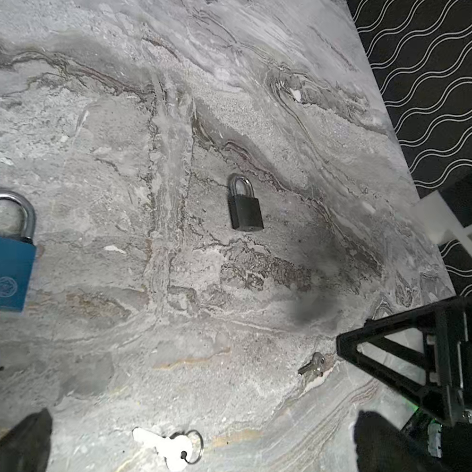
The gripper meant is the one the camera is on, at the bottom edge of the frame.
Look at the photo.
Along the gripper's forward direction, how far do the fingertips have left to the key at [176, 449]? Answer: The key at [176, 449]: 0.069 m.
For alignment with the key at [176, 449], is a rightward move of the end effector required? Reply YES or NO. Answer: NO.
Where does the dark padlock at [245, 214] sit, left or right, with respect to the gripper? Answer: Confirmed: right.
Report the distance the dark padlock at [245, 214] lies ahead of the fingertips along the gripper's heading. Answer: Approx. 0.209 m.
